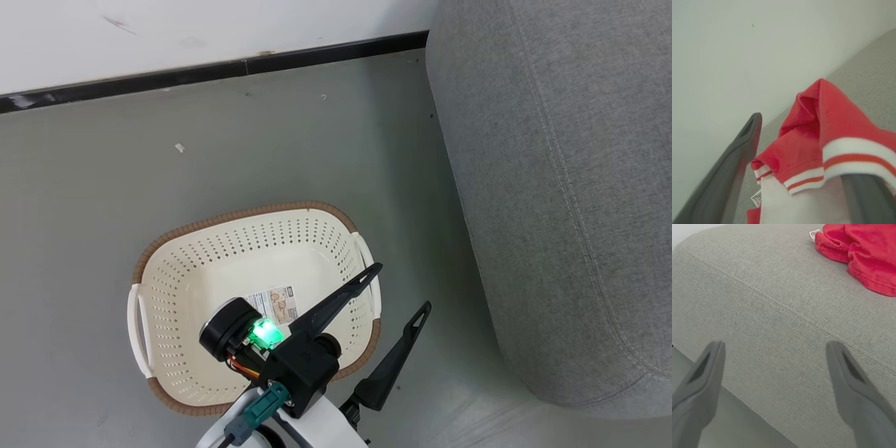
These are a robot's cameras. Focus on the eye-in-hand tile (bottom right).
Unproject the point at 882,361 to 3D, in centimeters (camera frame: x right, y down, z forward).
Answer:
(11.7, 3.1, 31.1)

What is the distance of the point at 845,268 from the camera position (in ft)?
1.32

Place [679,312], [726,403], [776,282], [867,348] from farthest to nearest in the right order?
1. [726,403]
2. [679,312]
3. [776,282]
4. [867,348]

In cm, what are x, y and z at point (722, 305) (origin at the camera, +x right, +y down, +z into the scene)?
(-9.6, -4.7, 39.7)

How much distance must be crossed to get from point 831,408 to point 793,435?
0.10m

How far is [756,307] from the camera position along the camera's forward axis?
0.37m

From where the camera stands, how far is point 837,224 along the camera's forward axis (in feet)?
1.33

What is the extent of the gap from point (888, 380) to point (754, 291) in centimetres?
21.1

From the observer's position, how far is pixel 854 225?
1.231 feet

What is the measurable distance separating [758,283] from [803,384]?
0.16m

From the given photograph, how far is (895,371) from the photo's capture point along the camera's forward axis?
0.30 metres

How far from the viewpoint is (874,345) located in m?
0.32

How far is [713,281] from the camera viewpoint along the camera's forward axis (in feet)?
1.32

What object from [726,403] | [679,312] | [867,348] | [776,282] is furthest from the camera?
[726,403]

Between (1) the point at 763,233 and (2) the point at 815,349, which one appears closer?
(2) the point at 815,349

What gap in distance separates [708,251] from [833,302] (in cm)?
22.6

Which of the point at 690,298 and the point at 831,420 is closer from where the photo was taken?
the point at 831,420

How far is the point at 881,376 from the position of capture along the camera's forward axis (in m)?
0.31

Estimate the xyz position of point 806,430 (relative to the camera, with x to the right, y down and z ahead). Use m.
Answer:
(0.033, 0.135, 0.381)

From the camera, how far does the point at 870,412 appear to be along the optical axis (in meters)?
0.07

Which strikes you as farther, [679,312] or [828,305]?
[679,312]

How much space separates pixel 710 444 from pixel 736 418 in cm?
7.6

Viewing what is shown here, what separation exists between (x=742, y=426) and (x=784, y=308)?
1.029ft
